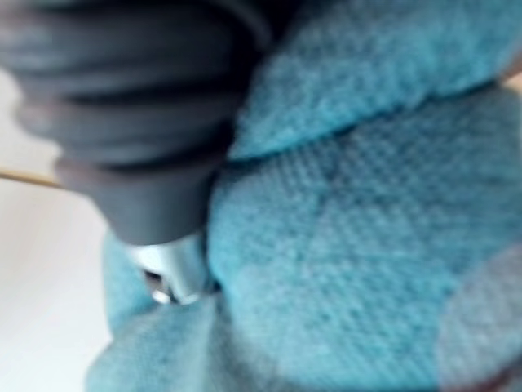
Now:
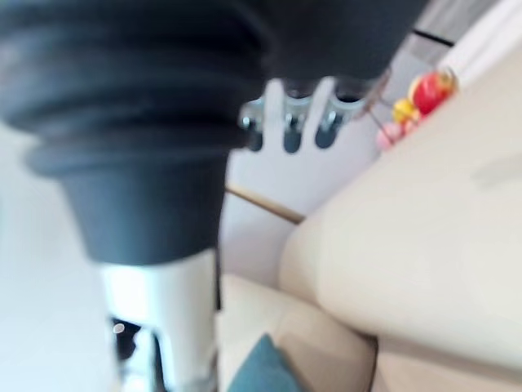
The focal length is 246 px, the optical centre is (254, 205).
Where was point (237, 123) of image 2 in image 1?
on the gripper
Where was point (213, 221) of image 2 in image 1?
on the gripper
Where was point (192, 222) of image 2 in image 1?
on the gripper
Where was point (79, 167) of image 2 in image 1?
moved
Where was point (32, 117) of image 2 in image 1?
on the gripper
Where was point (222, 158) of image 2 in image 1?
on the gripper
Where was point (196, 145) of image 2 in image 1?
on the gripper
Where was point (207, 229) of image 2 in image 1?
on the gripper
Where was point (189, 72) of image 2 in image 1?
on the gripper
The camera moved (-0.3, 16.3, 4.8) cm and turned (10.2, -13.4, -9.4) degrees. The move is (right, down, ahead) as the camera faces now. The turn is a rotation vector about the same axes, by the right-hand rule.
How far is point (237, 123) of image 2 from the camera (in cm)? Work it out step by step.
In image 1: it moves with the camera, so can't triangulate
Depth ≈ 7.5 cm
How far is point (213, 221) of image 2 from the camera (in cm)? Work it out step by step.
In image 1: it moves with the camera, so can't triangulate
Depth ≈ 9.8 cm
